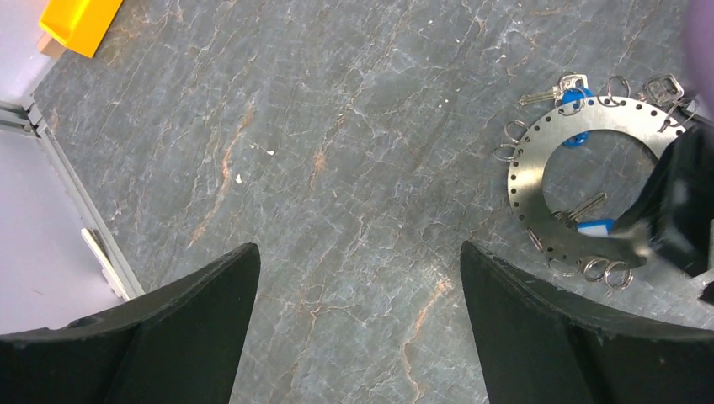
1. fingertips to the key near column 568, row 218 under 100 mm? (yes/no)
No.
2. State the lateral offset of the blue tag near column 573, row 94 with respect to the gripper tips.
Right: 178 mm.
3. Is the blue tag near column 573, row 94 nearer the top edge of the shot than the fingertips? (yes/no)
Yes.
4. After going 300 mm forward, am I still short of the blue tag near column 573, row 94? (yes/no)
No.
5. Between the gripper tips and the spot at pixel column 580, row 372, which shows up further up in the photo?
The gripper tips.
